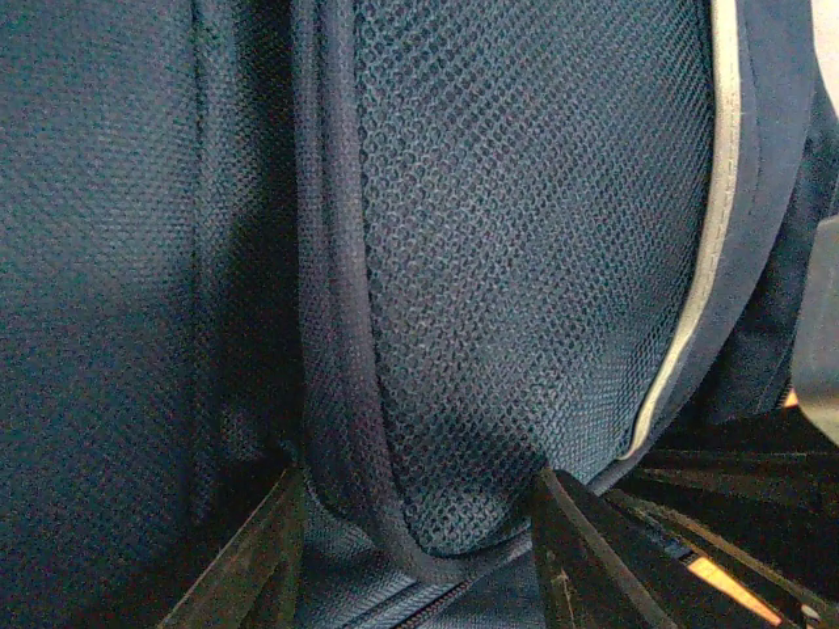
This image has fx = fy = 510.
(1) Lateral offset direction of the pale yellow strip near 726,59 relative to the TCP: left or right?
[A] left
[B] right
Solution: B
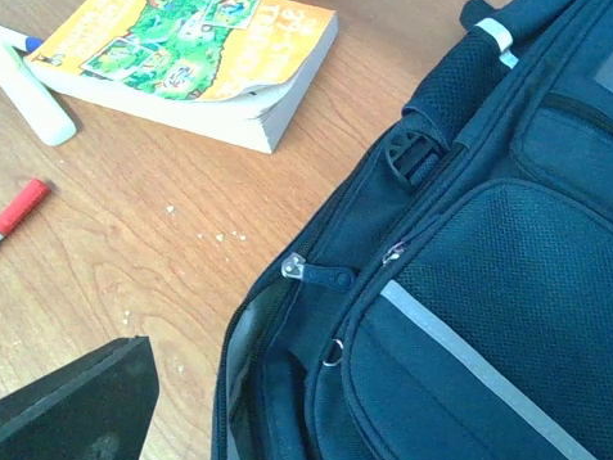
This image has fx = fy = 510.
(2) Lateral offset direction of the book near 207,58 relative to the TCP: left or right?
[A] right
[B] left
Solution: B
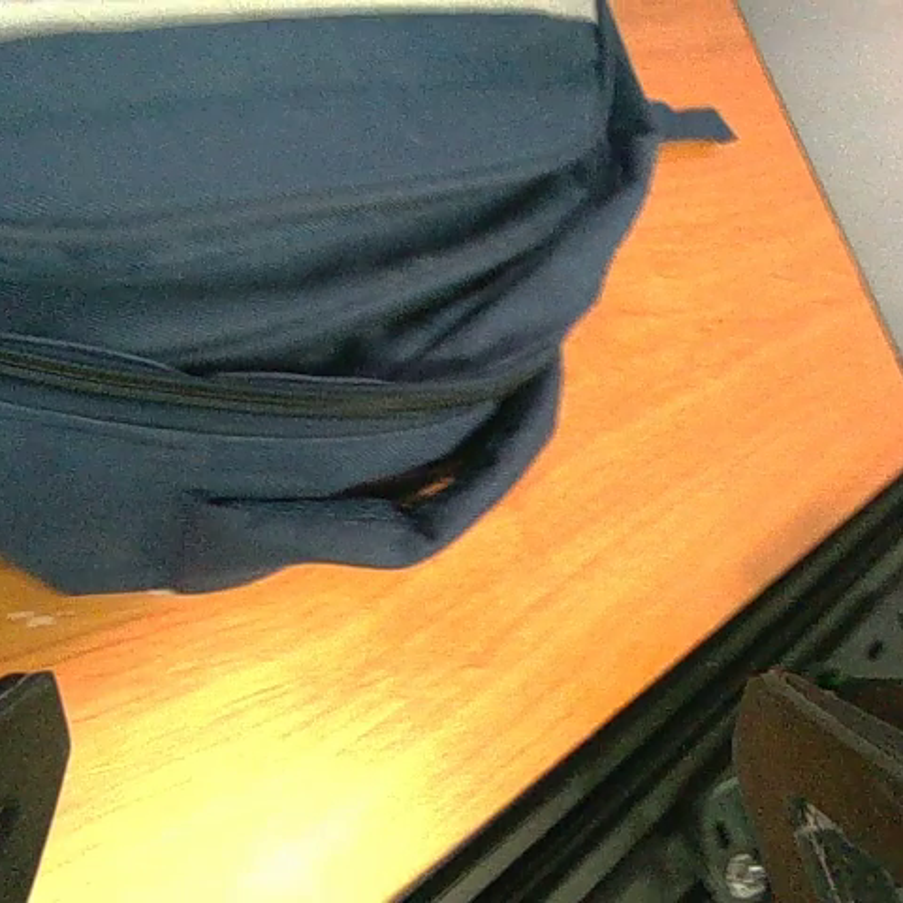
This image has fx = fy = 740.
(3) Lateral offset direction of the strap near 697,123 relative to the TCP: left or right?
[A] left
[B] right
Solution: B
